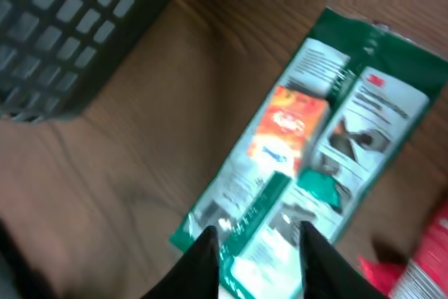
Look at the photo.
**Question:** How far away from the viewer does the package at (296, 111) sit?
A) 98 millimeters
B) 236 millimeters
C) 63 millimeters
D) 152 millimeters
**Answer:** B

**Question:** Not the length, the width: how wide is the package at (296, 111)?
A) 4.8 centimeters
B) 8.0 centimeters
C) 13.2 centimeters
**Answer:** A

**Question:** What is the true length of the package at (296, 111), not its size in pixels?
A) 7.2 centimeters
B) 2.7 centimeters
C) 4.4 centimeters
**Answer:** A

